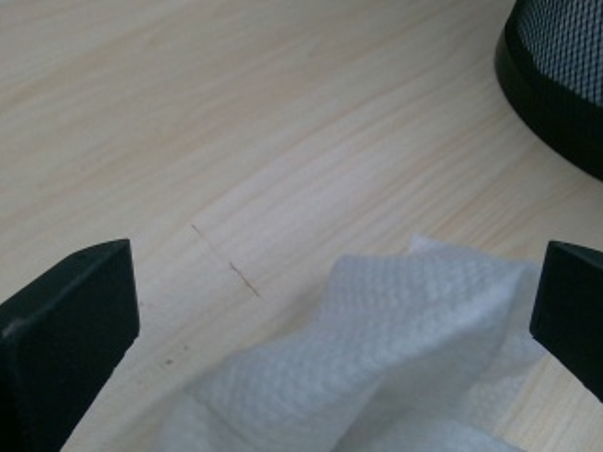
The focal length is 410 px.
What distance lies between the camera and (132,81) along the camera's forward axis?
226 mm

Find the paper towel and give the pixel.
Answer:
[389, 358]

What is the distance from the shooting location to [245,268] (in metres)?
0.169

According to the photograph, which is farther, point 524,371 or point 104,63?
point 104,63

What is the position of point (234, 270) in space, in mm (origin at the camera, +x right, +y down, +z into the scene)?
(-28, 18, 168)

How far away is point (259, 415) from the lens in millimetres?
97

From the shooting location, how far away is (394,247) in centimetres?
18.0

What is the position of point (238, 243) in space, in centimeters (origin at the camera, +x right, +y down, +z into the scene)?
(-2.7, 0.8, 17.5)

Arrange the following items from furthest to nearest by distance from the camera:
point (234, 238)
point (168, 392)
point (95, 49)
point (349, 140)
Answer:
point (95, 49) > point (349, 140) > point (234, 238) > point (168, 392)

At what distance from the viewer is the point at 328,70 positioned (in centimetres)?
24.3

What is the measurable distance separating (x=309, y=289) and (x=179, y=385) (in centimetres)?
6.0

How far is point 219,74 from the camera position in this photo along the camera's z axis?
0.234 meters

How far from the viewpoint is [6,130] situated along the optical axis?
0.200 metres

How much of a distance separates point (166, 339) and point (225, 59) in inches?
6.64

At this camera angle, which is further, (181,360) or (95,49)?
(95,49)

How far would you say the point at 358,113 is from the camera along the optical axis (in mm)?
225

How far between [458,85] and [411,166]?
0.253 feet

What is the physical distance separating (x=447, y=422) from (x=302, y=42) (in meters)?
0.228
